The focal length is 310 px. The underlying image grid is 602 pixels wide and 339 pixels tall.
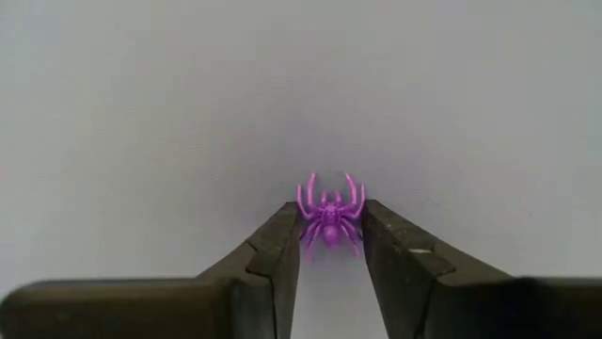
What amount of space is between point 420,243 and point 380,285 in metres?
0.02

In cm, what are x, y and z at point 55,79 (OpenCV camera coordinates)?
(-8.6, -3.1, 10.6)

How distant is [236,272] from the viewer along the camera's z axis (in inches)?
2.38

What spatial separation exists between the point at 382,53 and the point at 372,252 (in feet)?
0.21

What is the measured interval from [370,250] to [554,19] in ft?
0.32

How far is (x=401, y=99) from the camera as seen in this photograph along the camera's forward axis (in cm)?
10.4

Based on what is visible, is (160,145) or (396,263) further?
(160,145)

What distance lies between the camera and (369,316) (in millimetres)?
113

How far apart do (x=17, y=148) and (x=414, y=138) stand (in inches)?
5.58

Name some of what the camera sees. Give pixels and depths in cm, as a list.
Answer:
- purple spider (328, 216): 10.6 cm

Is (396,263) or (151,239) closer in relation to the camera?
(396,263)

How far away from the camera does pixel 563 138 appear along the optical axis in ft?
0.34

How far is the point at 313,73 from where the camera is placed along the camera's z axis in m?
0.10

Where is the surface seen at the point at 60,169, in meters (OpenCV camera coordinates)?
(-0.086, 0.000, 0.109)

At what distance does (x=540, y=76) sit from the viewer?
10.2cm

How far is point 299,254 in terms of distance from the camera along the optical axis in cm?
10.2

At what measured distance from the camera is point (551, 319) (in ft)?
0.12

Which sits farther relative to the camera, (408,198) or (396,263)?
(408,198)
